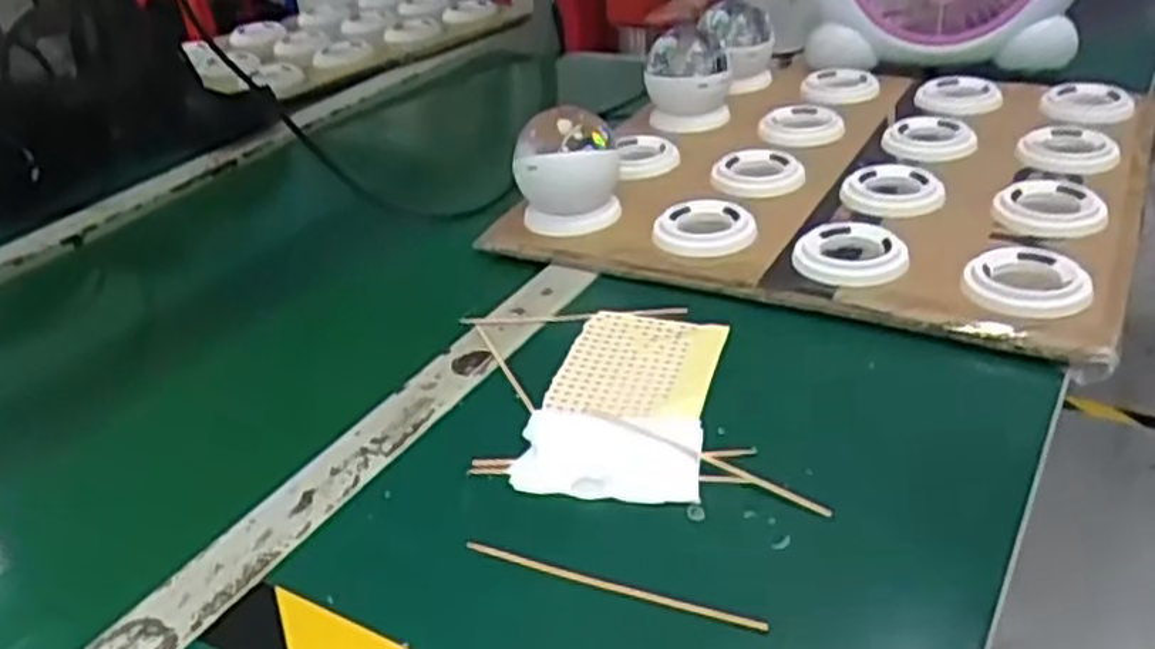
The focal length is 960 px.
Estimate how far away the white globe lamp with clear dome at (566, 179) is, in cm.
72.6
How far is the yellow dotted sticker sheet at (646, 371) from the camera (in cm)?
57.4
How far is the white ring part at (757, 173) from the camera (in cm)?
77.8
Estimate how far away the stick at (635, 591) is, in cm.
42.7
